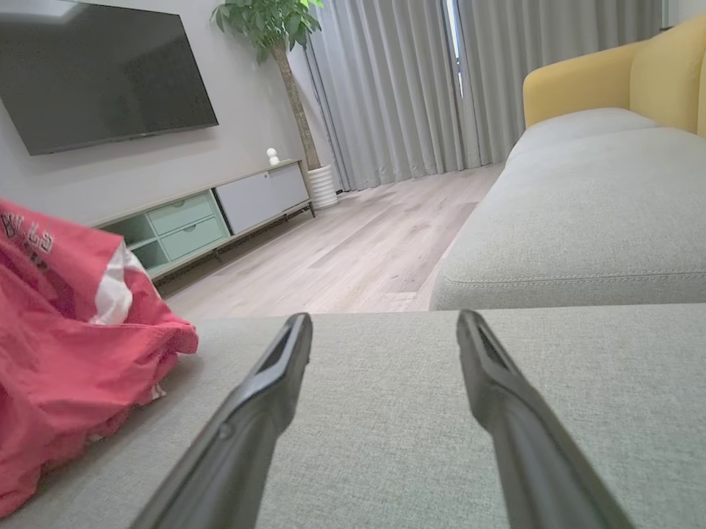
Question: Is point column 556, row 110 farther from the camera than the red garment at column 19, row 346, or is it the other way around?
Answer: Point column 556, row 110

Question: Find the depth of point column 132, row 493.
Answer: Roughly 0.24 meters

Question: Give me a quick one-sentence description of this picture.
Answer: A living room seen from a gripper over a grey couch, with crumpled red fabric on the left, a wall-mounted TV, a low cabinet, a potted plant and grey curtains.

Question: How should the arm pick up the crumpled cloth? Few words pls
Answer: Pinch a fold, lift slowly.

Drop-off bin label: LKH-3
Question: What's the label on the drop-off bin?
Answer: The drop-off bin is labelled LKH-3.

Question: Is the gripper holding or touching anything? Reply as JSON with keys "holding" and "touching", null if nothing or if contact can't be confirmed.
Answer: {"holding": null, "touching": null}

